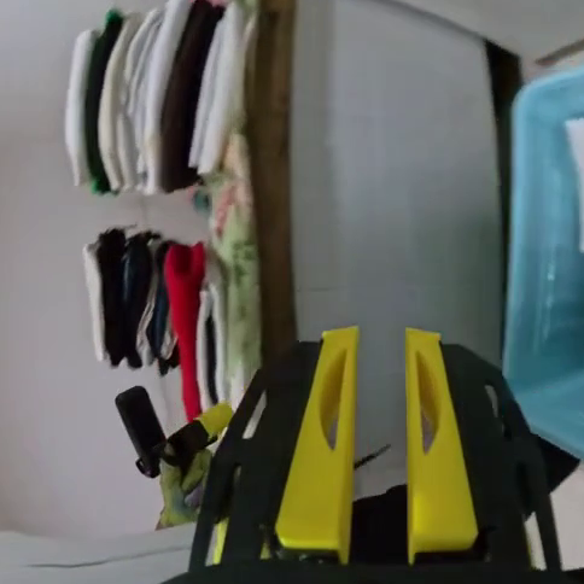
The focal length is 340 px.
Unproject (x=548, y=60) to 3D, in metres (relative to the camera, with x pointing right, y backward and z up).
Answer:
(0.525, -0.524, 0.551)

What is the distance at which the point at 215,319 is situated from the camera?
1.628 ft

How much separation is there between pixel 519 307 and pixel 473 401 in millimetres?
463

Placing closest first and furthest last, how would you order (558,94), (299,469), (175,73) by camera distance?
(299,469), (558,94), (175,73)

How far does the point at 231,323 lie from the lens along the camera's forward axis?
48.9 centimetres

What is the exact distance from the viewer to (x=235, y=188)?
45.4 cm

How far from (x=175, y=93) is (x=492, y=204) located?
0.581m

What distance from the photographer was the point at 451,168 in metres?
0.539

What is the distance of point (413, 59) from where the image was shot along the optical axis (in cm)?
50.9

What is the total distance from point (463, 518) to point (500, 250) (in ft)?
2.154

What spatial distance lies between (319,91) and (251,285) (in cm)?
31.0

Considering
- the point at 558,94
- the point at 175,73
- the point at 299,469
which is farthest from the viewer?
the point at 175,73

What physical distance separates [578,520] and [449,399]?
934 millimetres

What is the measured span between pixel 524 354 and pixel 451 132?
16.20 inches

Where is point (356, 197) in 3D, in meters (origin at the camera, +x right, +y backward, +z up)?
(0.094, -0.507, 0.145)

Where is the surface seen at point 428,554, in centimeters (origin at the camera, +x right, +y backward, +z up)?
(2.4, -4.9, -5.0)

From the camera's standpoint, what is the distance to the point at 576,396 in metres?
0.415

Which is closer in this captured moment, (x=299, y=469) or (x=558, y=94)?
(x=299, y=469)

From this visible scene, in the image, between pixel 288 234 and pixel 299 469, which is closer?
pixel 299 469

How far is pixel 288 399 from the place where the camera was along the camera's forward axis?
0.087m

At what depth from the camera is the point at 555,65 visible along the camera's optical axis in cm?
52.1

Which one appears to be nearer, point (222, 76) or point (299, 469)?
point (299, 469)

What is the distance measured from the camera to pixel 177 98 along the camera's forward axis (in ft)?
1.561
